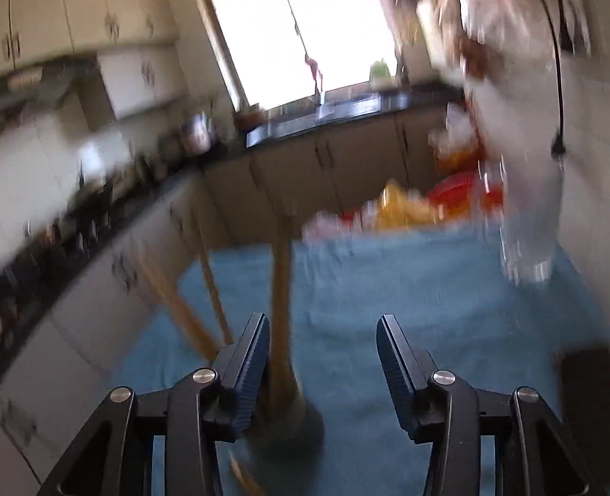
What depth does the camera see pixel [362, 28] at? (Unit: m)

1.411

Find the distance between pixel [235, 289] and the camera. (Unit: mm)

502

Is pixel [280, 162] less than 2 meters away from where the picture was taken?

Yes.

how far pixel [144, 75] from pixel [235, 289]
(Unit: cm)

171.8

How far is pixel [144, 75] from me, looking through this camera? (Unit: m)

1.399

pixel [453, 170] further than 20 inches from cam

Yes.

